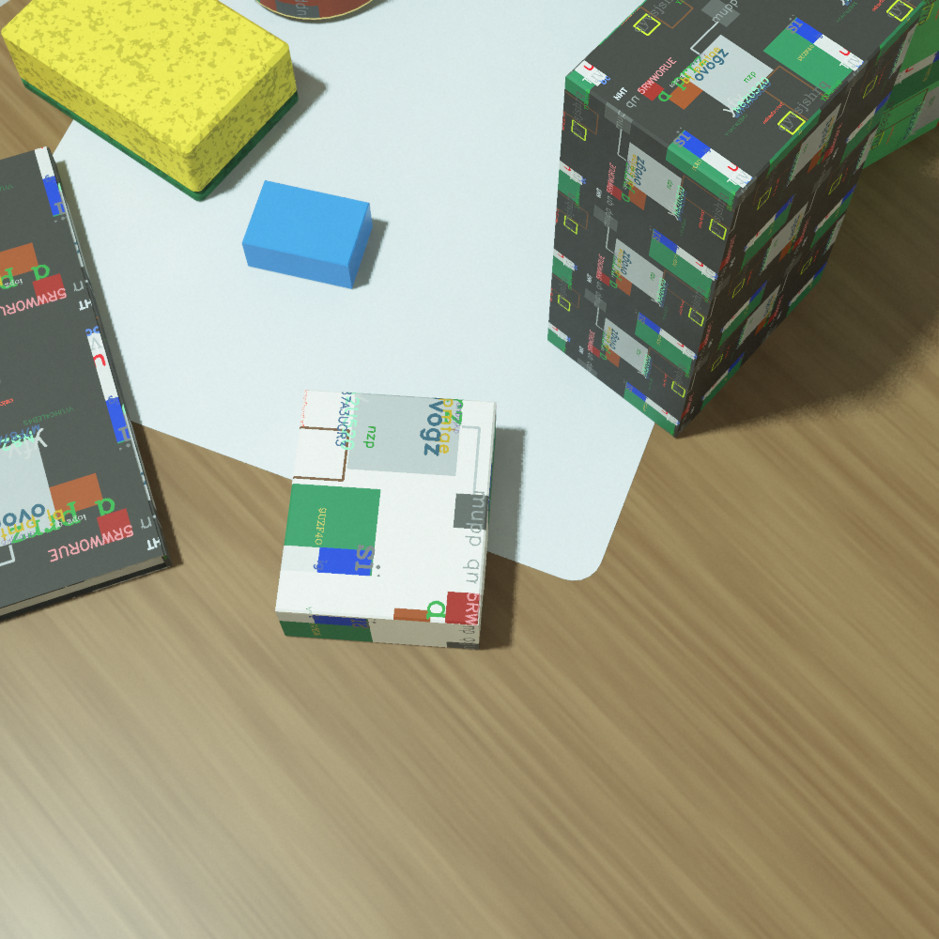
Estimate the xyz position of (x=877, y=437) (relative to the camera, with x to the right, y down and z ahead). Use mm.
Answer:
(158, -13, 610)

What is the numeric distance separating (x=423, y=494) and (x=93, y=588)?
0.130m

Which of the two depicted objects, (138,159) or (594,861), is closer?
(594,861)

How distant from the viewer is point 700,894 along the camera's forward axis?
0.543m

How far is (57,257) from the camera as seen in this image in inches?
24.85

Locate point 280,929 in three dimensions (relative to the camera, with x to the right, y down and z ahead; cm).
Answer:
(-6.5, 15.7, 54.0)

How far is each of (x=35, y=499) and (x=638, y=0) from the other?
0.338 m

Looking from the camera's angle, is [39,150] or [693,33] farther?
[39,150]

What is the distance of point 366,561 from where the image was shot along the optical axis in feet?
1.837

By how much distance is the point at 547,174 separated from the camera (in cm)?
65.9

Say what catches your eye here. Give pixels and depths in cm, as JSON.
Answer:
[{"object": "sponge", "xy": [158, 80], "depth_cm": 63.6}]

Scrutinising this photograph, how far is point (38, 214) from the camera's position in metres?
0.639

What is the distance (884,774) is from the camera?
1.833ft

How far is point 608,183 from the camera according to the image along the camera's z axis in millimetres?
502

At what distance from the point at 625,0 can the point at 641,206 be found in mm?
233

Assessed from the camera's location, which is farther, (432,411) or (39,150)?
(39,150)

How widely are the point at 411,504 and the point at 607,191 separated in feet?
0.446

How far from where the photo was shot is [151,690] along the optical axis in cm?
57.4
